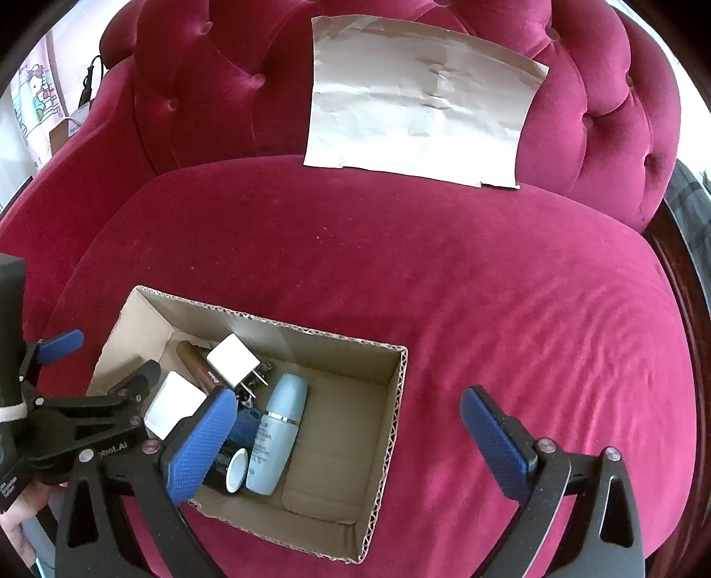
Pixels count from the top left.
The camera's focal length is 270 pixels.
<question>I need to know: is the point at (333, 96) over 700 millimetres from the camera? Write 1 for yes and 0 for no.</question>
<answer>0</answer>
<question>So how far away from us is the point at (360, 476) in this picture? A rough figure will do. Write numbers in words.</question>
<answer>one hundred sixty-three millimetres</answer>
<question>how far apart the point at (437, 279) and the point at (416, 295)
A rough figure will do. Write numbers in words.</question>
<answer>twenty-nine millimetres</answer>
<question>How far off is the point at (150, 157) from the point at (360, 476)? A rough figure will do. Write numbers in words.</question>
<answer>six hundred fifty millimetres</answer>
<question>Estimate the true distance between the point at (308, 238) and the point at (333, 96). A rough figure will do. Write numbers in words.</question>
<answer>two hundred twenty-one millimetres</answer>
